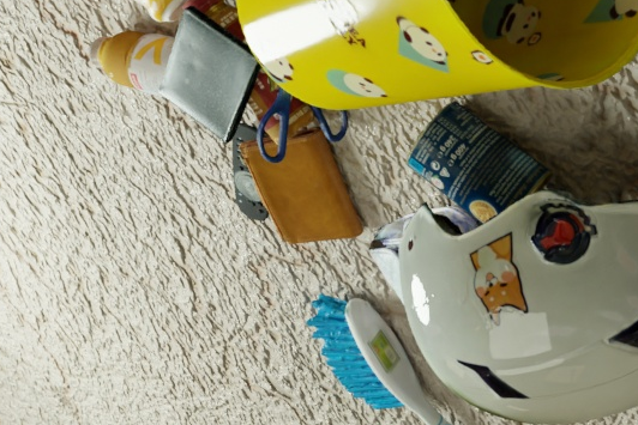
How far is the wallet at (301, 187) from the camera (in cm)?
119.0
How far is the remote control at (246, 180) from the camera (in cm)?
124.5
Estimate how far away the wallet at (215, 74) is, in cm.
111.3
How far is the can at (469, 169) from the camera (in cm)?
98.3
